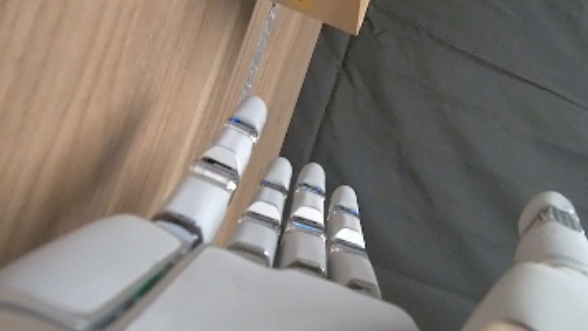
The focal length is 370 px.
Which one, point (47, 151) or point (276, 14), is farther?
point (276, 14)

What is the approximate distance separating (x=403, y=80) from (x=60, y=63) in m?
0.564

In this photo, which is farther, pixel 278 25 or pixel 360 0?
pixel 278 25

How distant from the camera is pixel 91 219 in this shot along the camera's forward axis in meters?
0.193

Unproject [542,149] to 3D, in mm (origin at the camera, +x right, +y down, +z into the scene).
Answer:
(450, -27, 602)

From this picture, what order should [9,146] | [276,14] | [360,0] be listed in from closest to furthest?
[9,146]
[360,0]
[276,14]

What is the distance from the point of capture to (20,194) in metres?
0.150

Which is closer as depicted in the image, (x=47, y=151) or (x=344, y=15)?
(x=47, y=151)

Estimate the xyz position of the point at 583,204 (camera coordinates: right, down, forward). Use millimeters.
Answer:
(523, 64, 586)

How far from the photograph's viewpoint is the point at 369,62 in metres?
0.632

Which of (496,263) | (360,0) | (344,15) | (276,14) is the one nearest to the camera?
(360,0)

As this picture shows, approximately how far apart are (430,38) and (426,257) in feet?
1.170

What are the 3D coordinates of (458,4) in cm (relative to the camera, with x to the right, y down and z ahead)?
(30.4, -27.3, 64.4)

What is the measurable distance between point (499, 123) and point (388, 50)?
9.13 inches

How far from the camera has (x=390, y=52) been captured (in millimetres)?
634

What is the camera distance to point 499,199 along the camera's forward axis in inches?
23.37

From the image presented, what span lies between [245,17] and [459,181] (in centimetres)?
46.7

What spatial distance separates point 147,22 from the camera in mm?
186

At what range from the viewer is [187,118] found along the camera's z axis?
0.252m

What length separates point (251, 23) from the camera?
0.310 meters

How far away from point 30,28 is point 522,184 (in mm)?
677

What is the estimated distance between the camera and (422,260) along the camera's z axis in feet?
1.921

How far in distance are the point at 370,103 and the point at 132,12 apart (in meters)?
0.495
